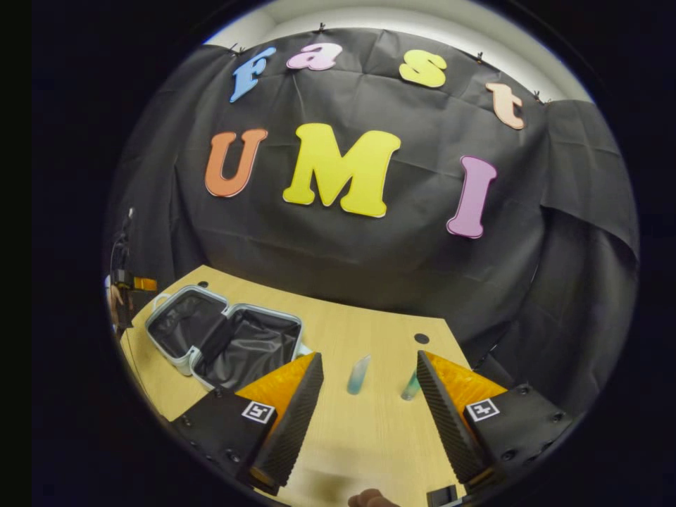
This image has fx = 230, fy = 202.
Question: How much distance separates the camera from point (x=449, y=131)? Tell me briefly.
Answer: The distance between the lens and point (x=449, y=131) is 24.1 in.

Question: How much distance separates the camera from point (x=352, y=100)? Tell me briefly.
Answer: The distance between the lens and point (x=352, y=100) is 24.4 in.

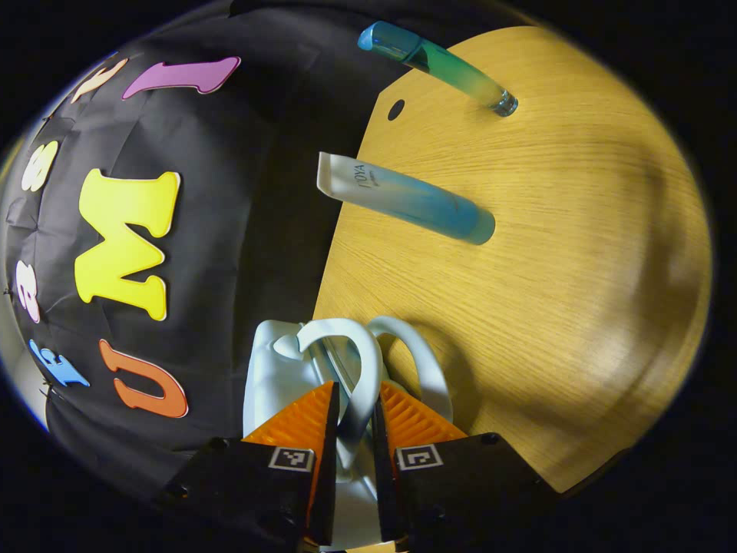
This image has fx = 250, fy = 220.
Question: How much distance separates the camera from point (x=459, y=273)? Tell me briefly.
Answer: The distance between the lens and point (x=459, y=273) is 8.0 in.

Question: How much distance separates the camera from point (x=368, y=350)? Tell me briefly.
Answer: The distance between the lens and point (x=368, y=350) is 5.1 in.

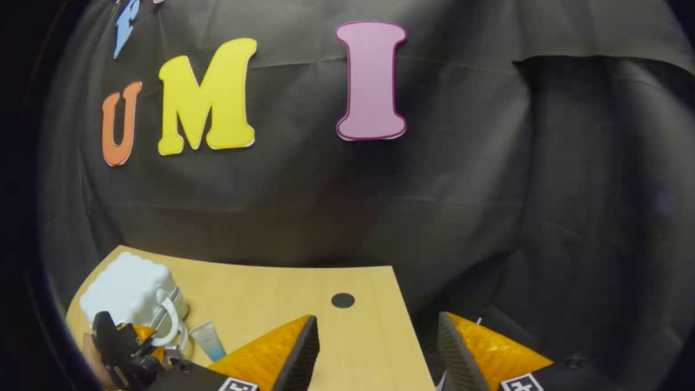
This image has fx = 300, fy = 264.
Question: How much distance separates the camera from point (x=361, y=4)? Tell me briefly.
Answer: The distance between the lens and point (x=361, y=4) is 22.8 in.

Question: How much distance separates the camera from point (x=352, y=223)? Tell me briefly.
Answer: The distance between the lens and point (x=352, y=223) is 29.1 in.

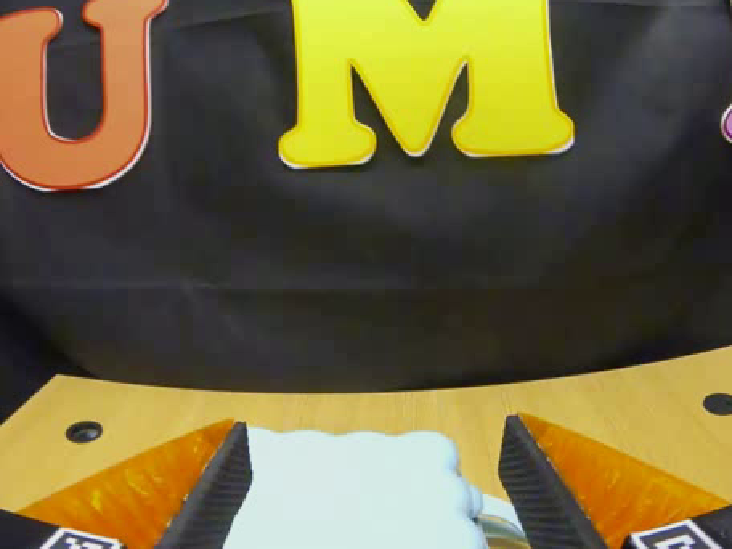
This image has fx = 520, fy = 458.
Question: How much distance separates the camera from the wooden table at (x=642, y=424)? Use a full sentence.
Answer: The distance between the lens and the wooden table at (x=642, y=424) is 21.1 in.

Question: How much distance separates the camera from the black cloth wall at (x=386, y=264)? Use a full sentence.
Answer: The distance between the lens and the black cloth wall at (x=386, y=264) is 23.4 in.

